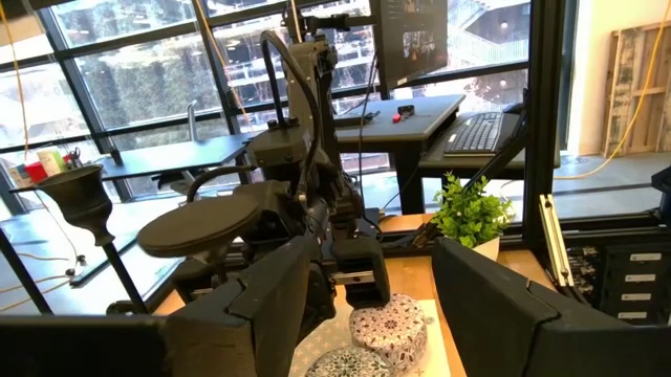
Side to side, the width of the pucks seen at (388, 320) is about 56 mm.
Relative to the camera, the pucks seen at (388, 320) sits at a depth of 280 mm.
